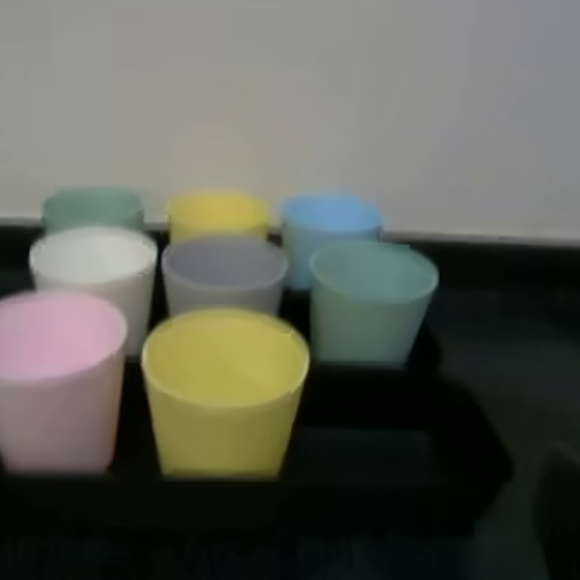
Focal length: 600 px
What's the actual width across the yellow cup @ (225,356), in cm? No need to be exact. 6 cm
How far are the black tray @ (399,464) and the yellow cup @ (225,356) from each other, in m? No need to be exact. 0.12 m
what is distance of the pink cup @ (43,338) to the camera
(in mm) 301 mm
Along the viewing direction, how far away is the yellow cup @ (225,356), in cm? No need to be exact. 31 cm
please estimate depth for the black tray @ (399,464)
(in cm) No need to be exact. 33 cm
